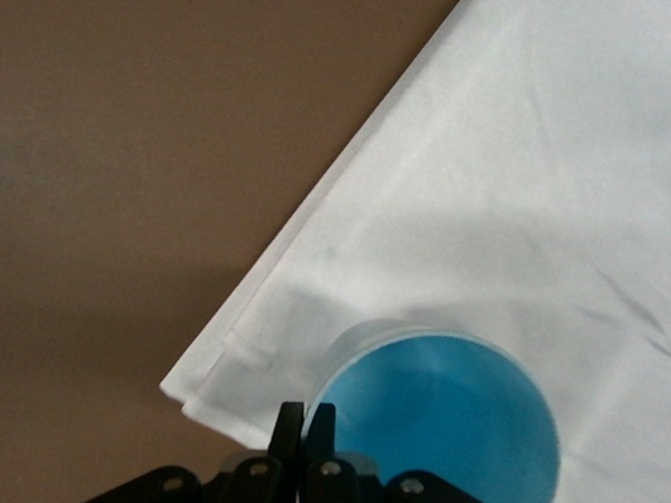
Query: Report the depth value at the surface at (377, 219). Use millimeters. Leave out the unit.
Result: 256
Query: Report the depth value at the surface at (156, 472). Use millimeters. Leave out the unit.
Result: 112
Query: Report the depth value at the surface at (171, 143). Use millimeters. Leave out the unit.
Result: 245
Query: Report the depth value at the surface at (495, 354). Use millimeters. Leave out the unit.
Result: 176
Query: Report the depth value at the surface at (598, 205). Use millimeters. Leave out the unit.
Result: 270
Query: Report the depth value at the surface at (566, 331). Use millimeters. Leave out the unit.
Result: 275
